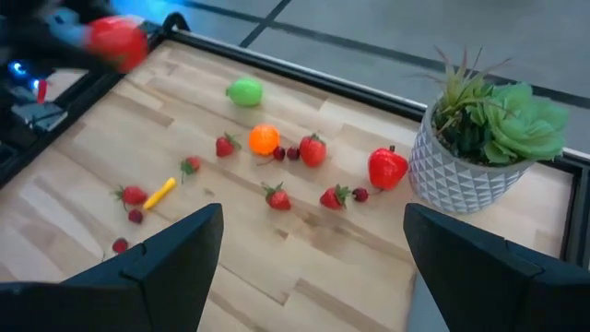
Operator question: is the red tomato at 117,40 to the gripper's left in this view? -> Yes.
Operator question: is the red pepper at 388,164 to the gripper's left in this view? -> No.
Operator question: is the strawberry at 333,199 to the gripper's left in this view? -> No.
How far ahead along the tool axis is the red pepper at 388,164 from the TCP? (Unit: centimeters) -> Around 30.6 cm.
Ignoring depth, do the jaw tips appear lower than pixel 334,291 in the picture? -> No.
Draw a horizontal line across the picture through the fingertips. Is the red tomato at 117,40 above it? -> Yes.
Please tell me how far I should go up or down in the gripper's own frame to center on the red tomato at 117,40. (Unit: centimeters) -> 6.7 cm up.
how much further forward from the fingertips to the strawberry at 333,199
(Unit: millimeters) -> Around 297 mm.
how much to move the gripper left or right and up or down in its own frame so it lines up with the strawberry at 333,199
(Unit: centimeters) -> 4.6 cm to the right, 14.6 cm down.
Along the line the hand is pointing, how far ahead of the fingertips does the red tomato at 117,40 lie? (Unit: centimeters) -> Around 21.1 cm.
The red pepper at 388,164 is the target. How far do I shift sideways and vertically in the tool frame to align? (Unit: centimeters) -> 12.4 cm to the right, 9.5 cm down.
